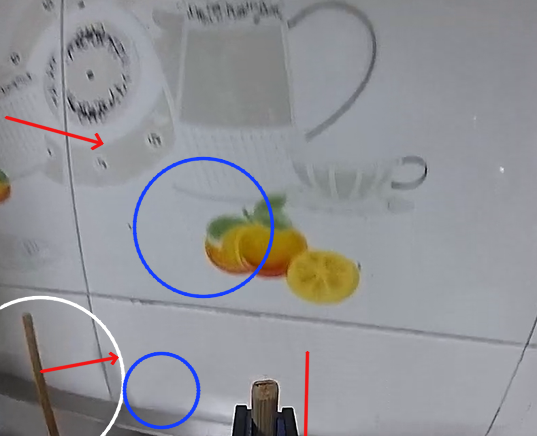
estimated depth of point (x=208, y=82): 23.7 cm
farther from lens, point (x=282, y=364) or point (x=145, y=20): point (x=282, y=364)
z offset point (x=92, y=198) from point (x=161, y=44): 3.9 cm
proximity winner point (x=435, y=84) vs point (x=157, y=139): point (x=435, y=84)
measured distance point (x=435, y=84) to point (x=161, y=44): 15.8 cm
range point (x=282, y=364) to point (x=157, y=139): 17.7 cm
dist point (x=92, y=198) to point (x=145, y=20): 12.6 cm
